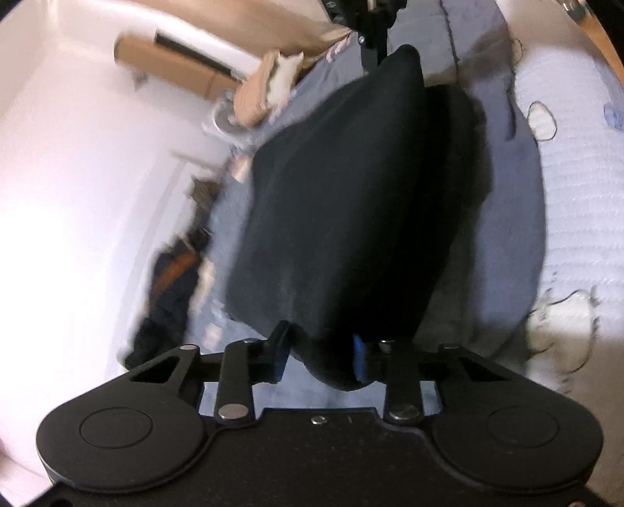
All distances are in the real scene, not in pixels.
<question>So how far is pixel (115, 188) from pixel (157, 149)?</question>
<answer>roughly 0.40 m</answer>
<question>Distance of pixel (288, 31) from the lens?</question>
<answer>roughly 1.18 m</answer>
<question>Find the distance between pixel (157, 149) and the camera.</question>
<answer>roughly 1.70 m</answer>
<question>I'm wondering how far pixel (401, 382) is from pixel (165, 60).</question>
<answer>roughly 2.21 m</answer>
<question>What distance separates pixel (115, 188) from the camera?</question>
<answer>roughly 1.56 m</answer>
